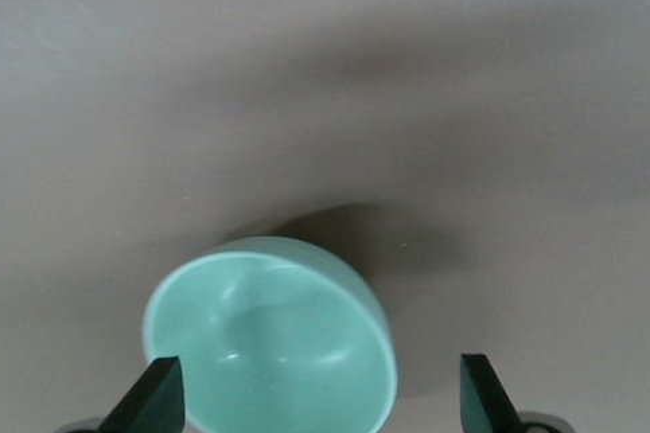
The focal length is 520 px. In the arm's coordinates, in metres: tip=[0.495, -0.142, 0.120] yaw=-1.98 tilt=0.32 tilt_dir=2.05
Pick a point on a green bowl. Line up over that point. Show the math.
Green bowl: pixel (272, 344)
Where the gripper would land: (382, 207)
Gap right in the image ≈ -0.065 m
Gap up in the image ≈ -0.091 m
Image right, in the arm's axes = (cos(yaw), sin(yaw)) = (cos(-1.98), sin(-1.98)) = (-0.398, -0.917)
Image up, in the arm's axes = (-sin(yaw), cos(yaw)) = (0.917, -0.398)
Move = gap right × image right + gap up × image up = -0.065 × (-0.398, -0.917) + (-0.091) × (0.917, -0.398) = (-0.058, 0.096) m
New position = tip + move = (0.495, -0.142) + (-0.058, 0.096) = (0.437, -0.046) m
Distance to move = √((-0.058)² + 0.096²) = 0.112 m
Lined up already (within 0.02 m)? 0.112 ≥ 0.02, so no
